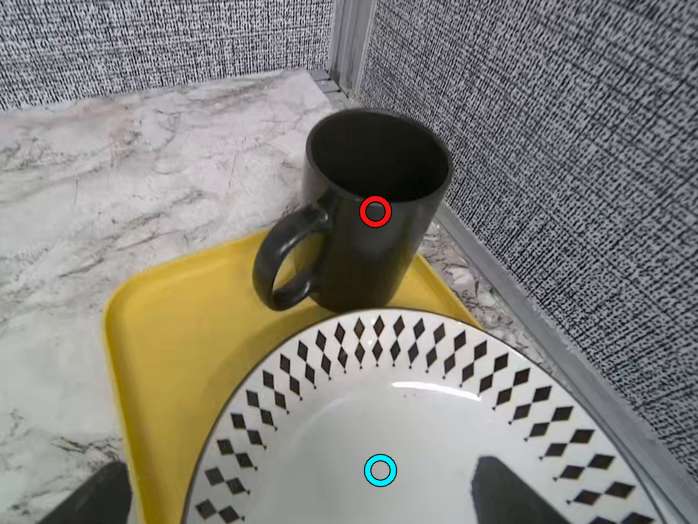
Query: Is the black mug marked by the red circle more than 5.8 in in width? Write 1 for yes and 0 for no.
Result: 0
